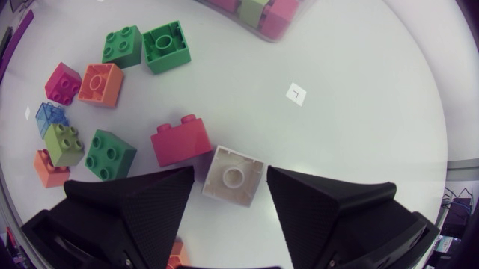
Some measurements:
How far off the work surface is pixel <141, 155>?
0mm

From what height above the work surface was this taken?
123mm

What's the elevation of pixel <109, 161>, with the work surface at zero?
19mm

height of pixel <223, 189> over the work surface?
21mm

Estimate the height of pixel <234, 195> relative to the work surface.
21mm

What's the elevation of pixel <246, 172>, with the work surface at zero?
20mm

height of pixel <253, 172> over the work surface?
21mm

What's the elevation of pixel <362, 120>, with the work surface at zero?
0mm

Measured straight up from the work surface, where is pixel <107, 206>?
83mm

